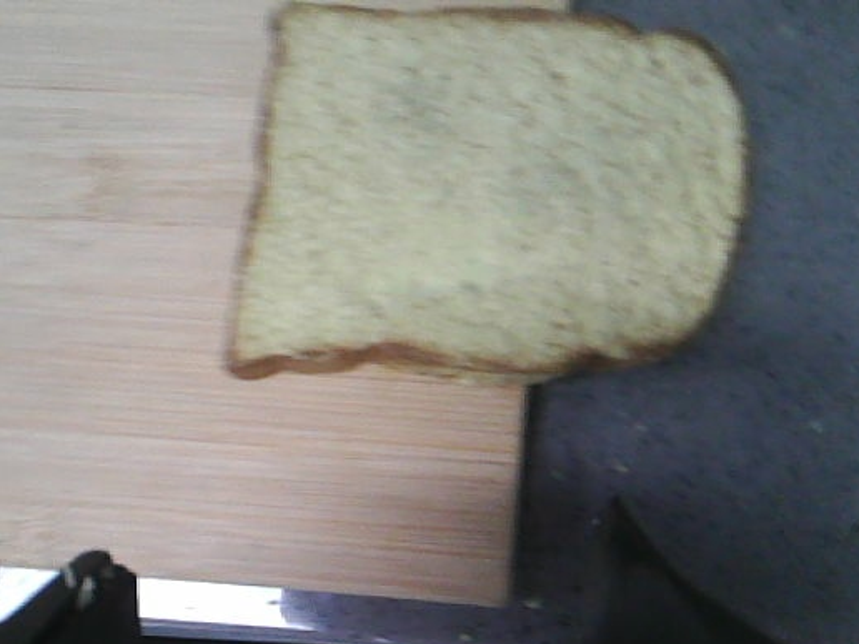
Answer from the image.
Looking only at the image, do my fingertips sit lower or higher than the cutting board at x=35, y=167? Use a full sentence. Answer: In the image, the fingertips appear lower than the cutting board at x=35, y=167.
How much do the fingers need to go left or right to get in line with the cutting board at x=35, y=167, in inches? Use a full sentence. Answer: To be in line with the cutting board at x=35, y=167, the fingertips should slide 4 in left.
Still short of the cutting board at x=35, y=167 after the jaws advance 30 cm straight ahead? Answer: nope
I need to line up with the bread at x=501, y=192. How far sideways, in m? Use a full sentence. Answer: Laterally, the bread at x=501, y=192 lies away from the gripper tips by 0.04 m right.
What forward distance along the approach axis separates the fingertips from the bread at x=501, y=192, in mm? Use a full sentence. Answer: To be level with the bread at x=501, y=192, the gripper must still advance 145 mm.
